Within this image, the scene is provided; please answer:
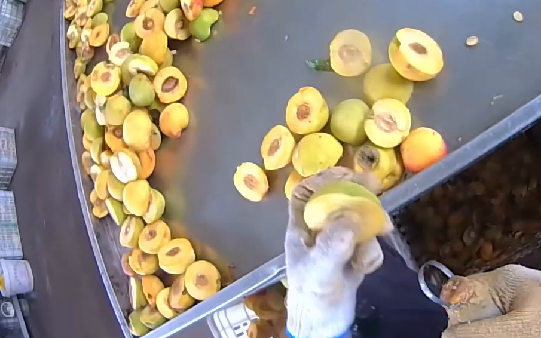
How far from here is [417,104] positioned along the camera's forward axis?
44.5cm

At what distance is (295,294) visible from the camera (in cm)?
28.6

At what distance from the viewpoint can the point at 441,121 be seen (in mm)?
424

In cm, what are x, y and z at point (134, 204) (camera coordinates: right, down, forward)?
(-25.6, 6.6, 65.1)

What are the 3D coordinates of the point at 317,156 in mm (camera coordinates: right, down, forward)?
(59, -15, 460)

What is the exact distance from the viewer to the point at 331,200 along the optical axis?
0.265 meters

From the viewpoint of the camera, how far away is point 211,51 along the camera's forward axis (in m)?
0.651

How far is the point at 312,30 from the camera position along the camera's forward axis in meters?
0.535

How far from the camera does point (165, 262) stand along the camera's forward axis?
0.593m

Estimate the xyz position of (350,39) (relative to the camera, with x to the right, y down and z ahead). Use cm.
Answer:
(10.2, -17.4, 46.0)

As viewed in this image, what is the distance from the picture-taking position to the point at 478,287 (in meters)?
0.201

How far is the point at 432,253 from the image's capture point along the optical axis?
0.655 meters
